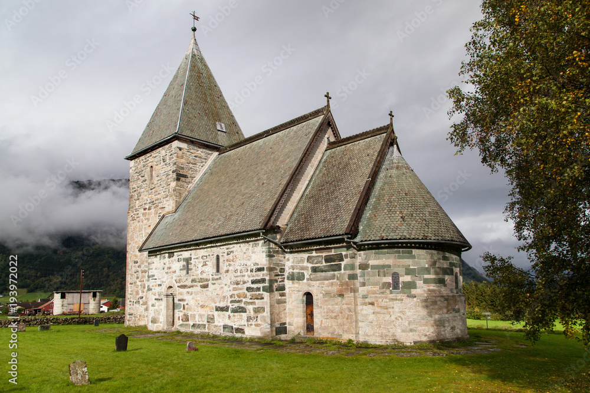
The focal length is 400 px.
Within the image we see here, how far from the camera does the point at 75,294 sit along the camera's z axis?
48.2 meters

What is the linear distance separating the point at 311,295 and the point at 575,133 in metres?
10.8

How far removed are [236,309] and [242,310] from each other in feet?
1.32

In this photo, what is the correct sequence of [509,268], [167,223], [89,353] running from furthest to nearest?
1. [167,223]
2. [89,353]
3. [509,268]

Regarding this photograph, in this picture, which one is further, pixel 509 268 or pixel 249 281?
pixel 249 281

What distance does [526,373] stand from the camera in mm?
9875

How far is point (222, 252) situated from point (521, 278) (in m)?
12.1

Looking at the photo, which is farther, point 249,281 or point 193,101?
point 193,101

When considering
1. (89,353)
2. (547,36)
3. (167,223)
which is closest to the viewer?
(547,36)

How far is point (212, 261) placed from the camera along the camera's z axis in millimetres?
18375

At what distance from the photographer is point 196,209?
71.1ft

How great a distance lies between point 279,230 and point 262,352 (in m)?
5.17

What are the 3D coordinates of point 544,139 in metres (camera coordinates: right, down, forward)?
(5.37, -1.23, 8.55)

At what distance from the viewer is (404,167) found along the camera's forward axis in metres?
16.5

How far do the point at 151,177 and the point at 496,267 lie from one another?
21732 millimetres

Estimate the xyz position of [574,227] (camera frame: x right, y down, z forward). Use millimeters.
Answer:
(5535, 607, 7855)

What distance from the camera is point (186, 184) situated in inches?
960

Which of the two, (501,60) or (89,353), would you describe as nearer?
(501,60)

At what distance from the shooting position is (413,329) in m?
13.5

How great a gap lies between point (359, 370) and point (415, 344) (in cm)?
399

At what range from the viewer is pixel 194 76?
2839 centimetres

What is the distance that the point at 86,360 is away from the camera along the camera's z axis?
12.0m

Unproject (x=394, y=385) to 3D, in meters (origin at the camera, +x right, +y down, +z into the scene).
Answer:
(2.21, 4.20, 8.84)
